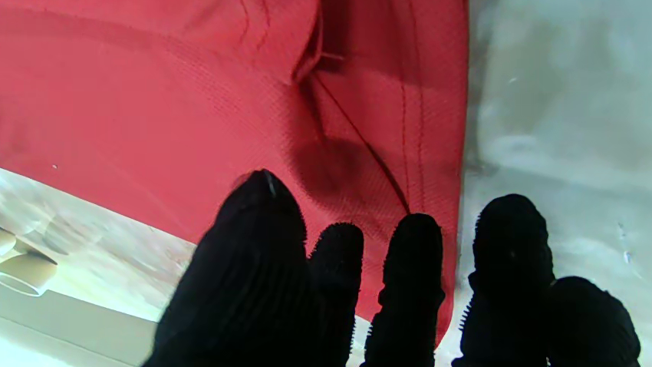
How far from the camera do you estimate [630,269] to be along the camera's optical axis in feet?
0.432

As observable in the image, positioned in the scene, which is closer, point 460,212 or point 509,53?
point 509,53

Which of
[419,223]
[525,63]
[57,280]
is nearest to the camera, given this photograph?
[525,63]

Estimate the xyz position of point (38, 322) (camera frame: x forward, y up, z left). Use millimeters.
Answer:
(632, -209, 432)

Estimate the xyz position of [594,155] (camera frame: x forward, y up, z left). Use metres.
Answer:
(0.114, 0.008, -0.075)

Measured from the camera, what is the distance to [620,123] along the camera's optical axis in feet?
0.345

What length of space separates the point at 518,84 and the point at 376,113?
43 mm

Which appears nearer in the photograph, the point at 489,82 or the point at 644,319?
the point at 489,82

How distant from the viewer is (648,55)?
0.305 ft

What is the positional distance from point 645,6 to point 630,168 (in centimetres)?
4.3

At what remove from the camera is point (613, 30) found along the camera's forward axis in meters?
0.094

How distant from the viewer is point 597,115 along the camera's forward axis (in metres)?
0.107

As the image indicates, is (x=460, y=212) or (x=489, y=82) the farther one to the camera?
(x=460, y=212)

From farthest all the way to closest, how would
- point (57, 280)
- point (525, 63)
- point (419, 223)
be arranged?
point (57, 280), point (419, 223), point (525, 63)

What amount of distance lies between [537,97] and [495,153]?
2.2cm

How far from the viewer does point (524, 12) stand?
0.331 feet

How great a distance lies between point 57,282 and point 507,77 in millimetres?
763

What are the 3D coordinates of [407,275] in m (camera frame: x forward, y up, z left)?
(0.128, -0.029, -0.026)

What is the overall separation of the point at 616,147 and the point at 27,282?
0.800 m

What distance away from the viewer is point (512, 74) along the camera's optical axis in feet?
0.366

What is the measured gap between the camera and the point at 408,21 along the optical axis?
11.3 centimetres

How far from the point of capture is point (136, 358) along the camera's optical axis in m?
0.563
